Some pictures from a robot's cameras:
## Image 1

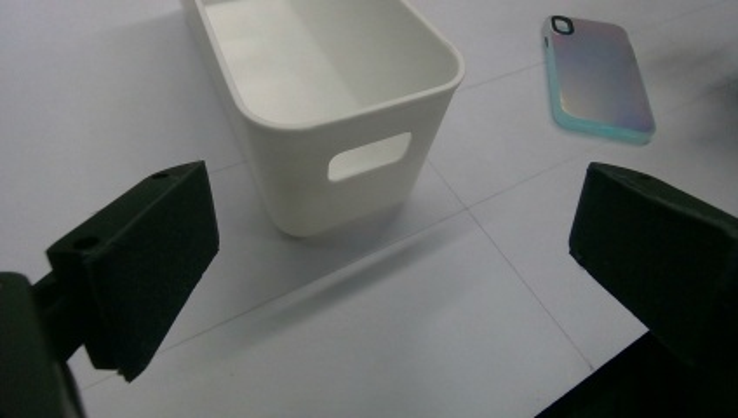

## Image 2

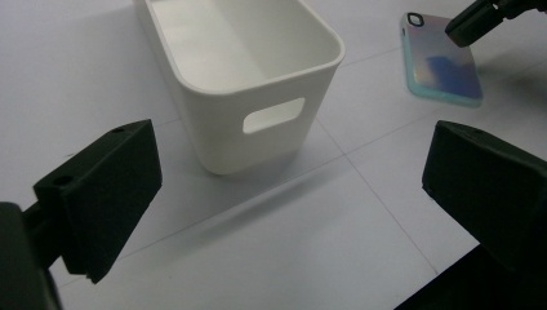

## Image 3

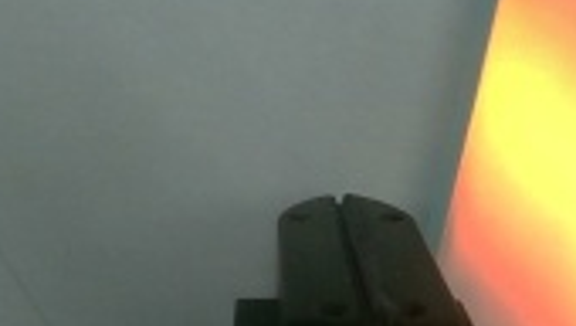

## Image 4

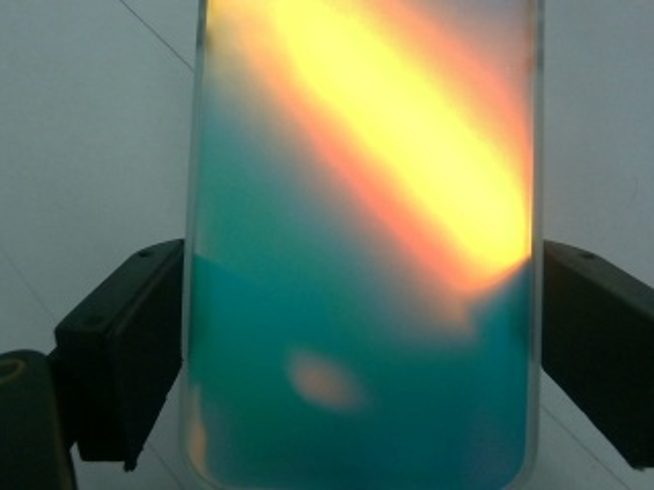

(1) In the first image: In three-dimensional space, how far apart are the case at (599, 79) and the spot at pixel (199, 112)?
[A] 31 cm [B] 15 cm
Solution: [A] 31 cm
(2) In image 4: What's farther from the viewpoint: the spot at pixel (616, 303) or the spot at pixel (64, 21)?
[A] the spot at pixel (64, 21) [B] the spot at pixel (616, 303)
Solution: [A] the spot at pixel (64, 21)
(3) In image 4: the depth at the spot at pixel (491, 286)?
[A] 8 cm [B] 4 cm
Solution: [A] 8 cm
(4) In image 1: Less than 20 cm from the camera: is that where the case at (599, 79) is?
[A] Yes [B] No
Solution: [B] No
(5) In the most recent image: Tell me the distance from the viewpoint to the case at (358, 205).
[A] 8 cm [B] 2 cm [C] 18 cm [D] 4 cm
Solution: [A] 8 cm
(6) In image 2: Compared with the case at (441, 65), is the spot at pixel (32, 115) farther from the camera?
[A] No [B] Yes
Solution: [A] No
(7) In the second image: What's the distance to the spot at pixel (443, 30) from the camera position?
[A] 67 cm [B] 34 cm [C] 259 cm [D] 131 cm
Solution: [B] 34 cm
